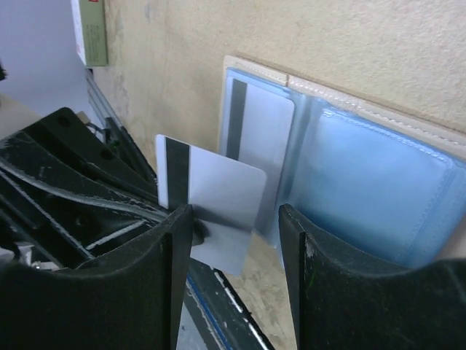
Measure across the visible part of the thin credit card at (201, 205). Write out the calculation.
True size: about 5.4 cm
Endpoints: (158, 191), (254, 223)
Size in pixels = sqrt((254 - 158)^2 + (223 - 191)^2) = 101 px
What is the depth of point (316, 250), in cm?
8.5
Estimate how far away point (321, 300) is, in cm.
7.4
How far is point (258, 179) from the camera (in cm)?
12.8
